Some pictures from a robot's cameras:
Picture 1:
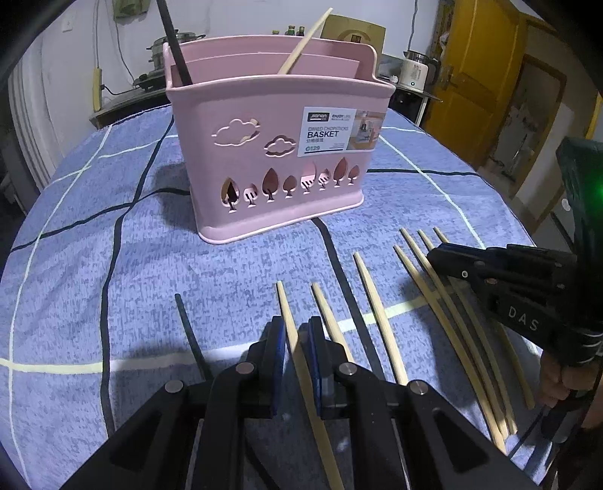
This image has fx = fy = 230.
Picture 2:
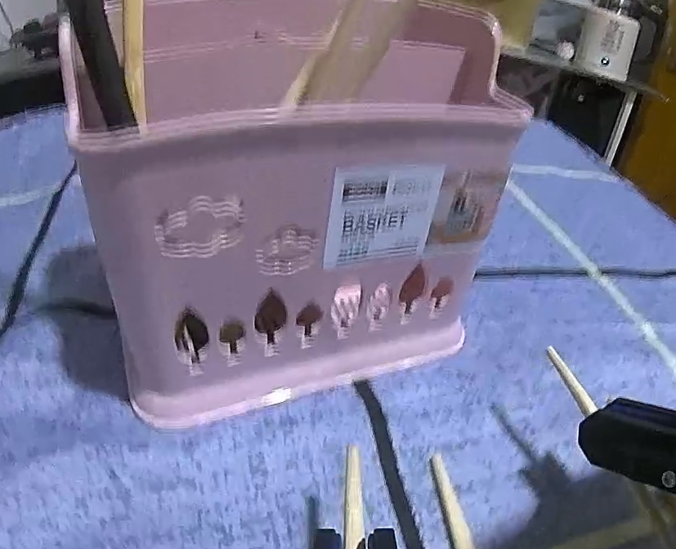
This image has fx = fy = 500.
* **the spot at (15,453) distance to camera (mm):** 151
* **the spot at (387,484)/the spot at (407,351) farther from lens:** spot at (407,351)
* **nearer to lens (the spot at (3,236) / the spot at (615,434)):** spot at (615,434)
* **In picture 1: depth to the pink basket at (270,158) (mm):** 129
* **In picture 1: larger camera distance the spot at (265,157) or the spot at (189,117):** spot at (265,157)
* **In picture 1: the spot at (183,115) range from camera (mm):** 86
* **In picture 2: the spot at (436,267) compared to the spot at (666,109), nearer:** spot at (436,267)
